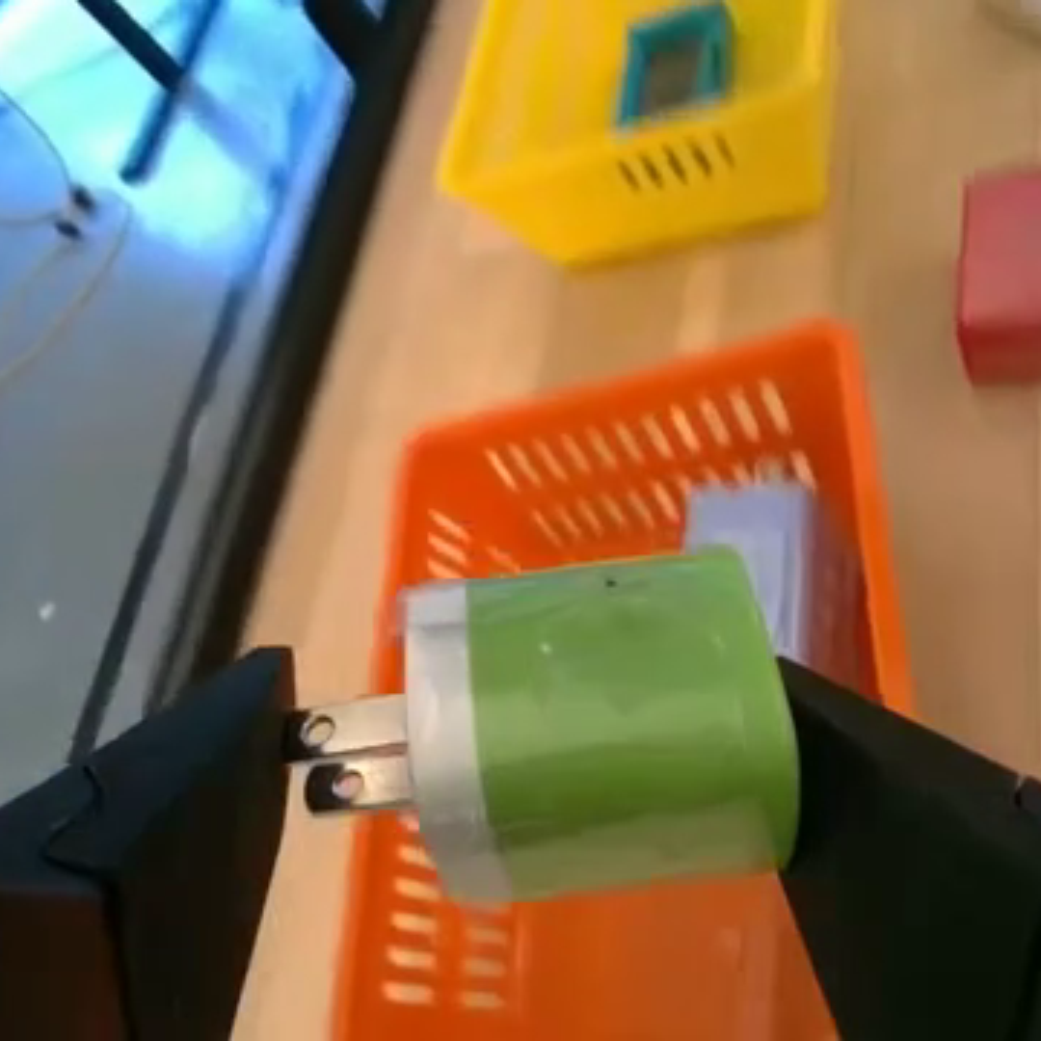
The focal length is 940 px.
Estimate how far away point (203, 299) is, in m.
2.146
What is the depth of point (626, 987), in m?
0.213
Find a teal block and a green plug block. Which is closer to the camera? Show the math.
Teal block: at (678, 59), depth ≈ 31.7 cm
Green plug block: at (608, 721), depth ≈ 8.5 cm
Comparison: 8.5 < 31.7
Answer: green plug block
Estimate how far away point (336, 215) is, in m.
0.393
